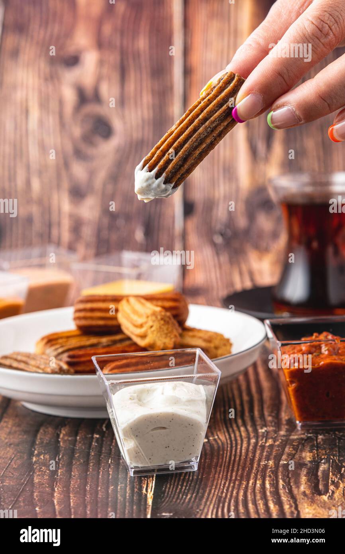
What is the maximum extent of the golden brown pastry located at (189, 140)? In m, please. Digits only. 0.071
gripper aperture needed for the clear square cup located at (159, 406)? In m, please. Digits only. 0.054
Looking at this photo, what's the depth of the white dipping sauce located at (161, 422)? In m, please. Digits only. 0.412
Depth of the dark saucer from the viewer? In m, please. Digits only. 0.603
How wide is the white dipping sauce located at (161, 422) where the fingers would close on it? In m, please. Digits only. 0.039
For my lab report, what is the width of the golden brown pastry located at (189, 140)? In m, please. Digits only. 0.020
